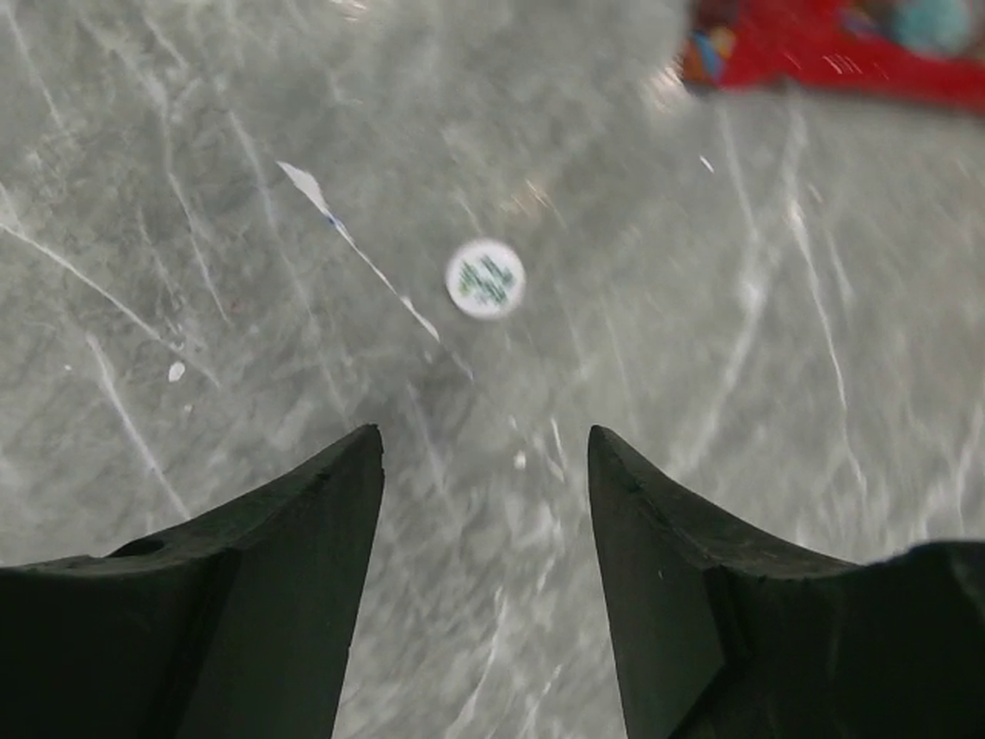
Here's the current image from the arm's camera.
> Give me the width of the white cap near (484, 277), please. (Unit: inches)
1.2 inches
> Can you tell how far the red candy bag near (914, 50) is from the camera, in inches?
8.1 inches
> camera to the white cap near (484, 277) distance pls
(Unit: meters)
0.237 meters
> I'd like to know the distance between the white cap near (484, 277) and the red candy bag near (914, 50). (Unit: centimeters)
16.9 centimeters
